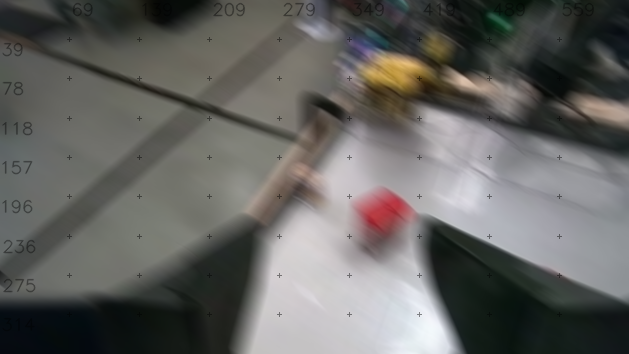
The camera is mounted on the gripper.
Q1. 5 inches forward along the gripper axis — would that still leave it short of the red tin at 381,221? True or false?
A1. true

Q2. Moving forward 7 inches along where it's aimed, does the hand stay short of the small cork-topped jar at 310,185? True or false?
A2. true

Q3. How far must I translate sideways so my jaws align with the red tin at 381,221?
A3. 3.1 inches right, roughly.

